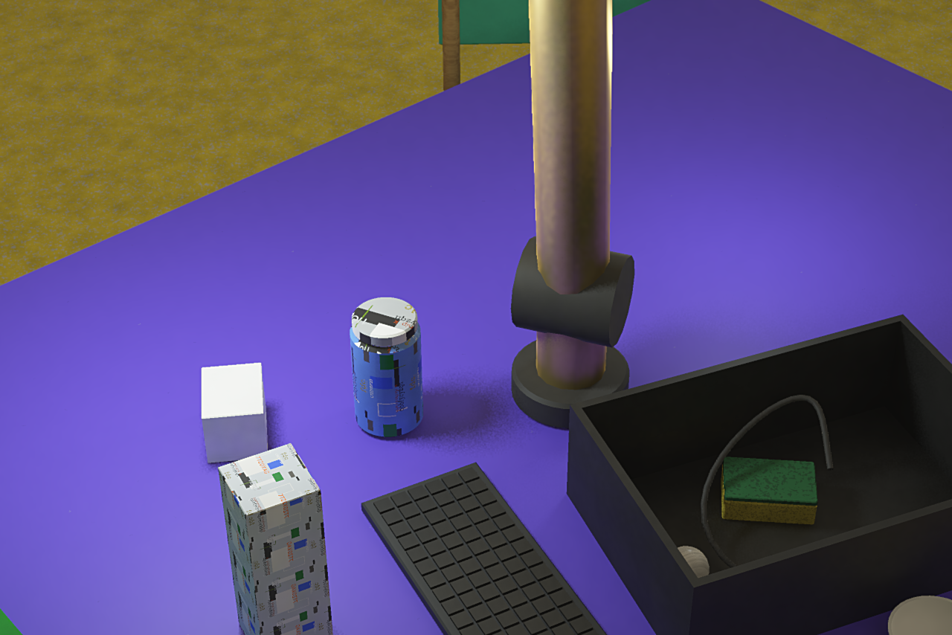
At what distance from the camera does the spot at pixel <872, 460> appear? Looking through the camera, the spot at pixel <872, 460> is about 1.77 meters away.
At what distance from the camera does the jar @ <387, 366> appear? Looking through the camera, the jar @ <387, 366> is about 1.74 meters away.
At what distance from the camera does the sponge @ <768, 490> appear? Looking through the camera, the sponge @ <768, 490> is about 1.69 meters away.
